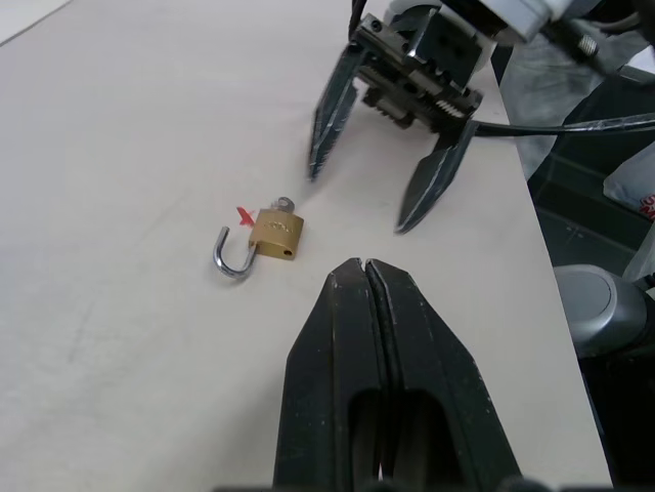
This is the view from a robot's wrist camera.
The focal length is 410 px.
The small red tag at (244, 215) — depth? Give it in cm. Approximately 21.2 cm
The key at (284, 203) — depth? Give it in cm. Approximately 21.8 cm
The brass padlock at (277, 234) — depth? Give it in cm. Approximately 19.6 cm
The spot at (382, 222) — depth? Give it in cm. Approximately 21.6 cm
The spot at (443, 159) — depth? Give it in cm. Approximately 20.7 cm
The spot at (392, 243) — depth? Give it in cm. Approximately 20.9 cm
